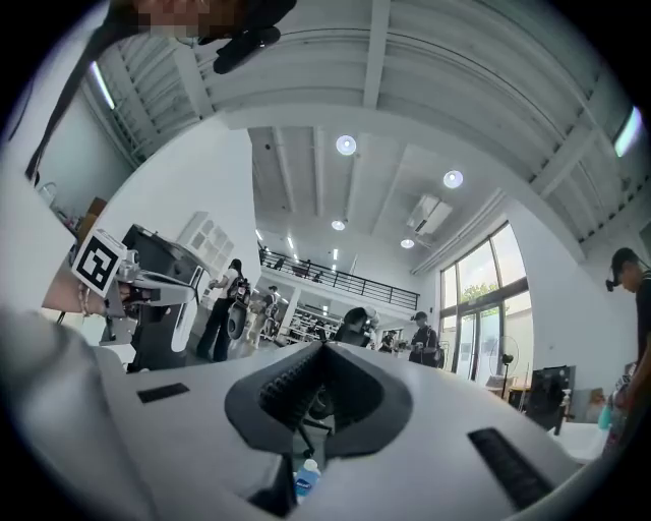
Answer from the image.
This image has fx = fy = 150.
Q: Please determine whether the spot at pixel (231, 185) is closer to the camera than the spot at pixel (290, 314).
A: Yes
Q: How far away does the spot at pixel (224, 252) sit from the point where this was shot?
A: Around 2.71 meters
Q: For my depth test, please say which of the spot at pixel (227, 231) and the spot at pixel (315, 255) is the farther object.
A: The spot at pixel (315, 255)
Q: For the spot at pixel (413, 263) and the spot at pixel (261, 143), whose distance to the camera is larger?
A: The spot at pixel (413, 263)
